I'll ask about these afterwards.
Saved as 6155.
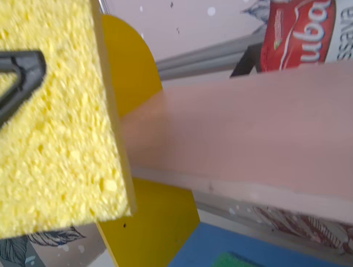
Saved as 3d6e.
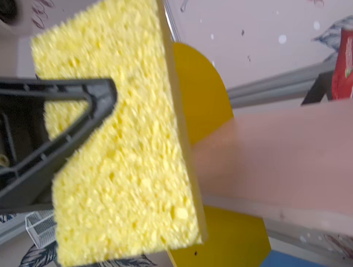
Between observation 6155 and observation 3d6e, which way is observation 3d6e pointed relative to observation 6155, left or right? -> left
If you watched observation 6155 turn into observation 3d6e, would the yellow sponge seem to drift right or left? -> right
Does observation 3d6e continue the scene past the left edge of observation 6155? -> yes
